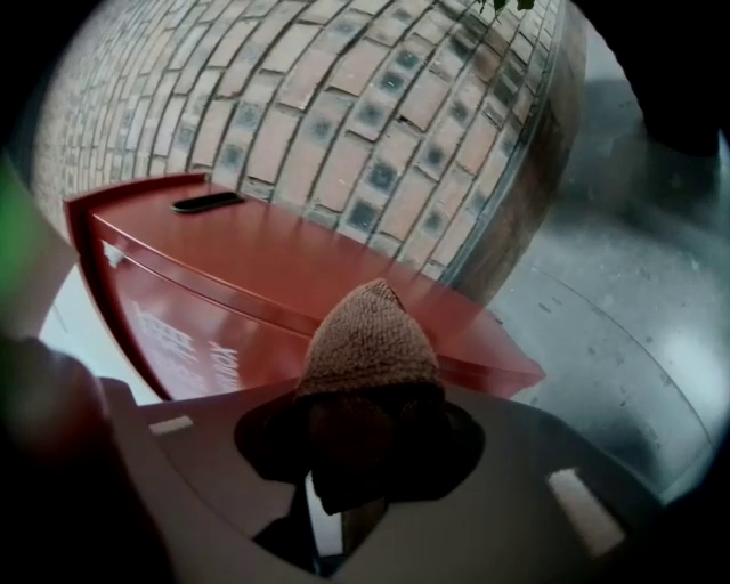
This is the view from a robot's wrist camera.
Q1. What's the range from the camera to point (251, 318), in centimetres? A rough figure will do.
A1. 8

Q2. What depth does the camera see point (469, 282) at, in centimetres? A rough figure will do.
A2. 34

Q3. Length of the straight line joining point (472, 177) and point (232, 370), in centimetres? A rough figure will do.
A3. 44

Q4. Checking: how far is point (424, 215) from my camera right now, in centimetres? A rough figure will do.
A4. 29

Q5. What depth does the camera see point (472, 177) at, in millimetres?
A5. 256

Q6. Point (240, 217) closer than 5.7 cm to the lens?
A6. No.

